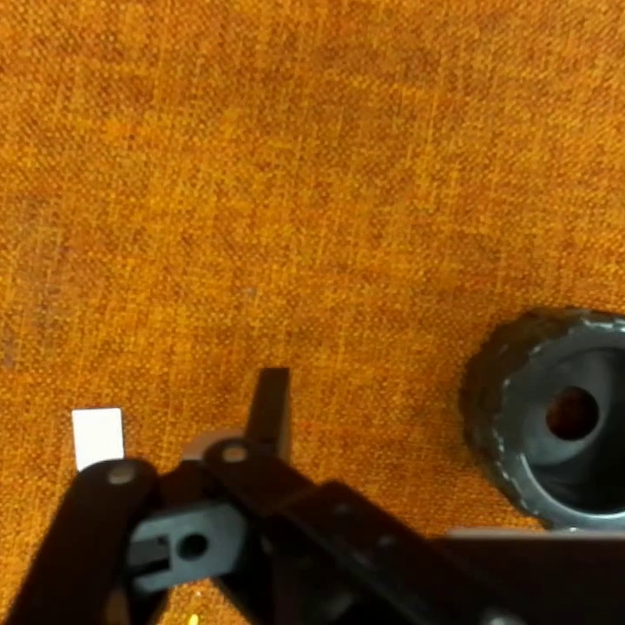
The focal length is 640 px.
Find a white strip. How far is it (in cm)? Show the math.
Position in the image: (95, 422)
Opposite edges: (74, 440), (122, 436)
Size in pixels = sqrt((122 - 74)^2 + (440 - 436)^2) = 48 px
Physical size ≈ 1.4 cm
Depth = focal length * physical size / size in pixels = 640 * 1.4 / 48 = 18.7 cm
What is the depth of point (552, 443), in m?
0.181
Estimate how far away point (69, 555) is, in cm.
8.9
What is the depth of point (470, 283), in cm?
19.0
